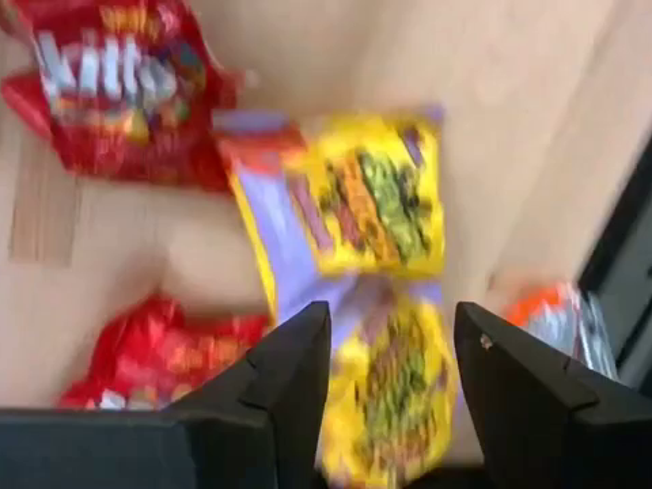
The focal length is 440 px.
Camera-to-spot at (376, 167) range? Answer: 0.136 metres
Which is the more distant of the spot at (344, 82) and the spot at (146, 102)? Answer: The spot at (344, 82)
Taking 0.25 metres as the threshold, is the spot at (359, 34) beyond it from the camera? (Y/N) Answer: N
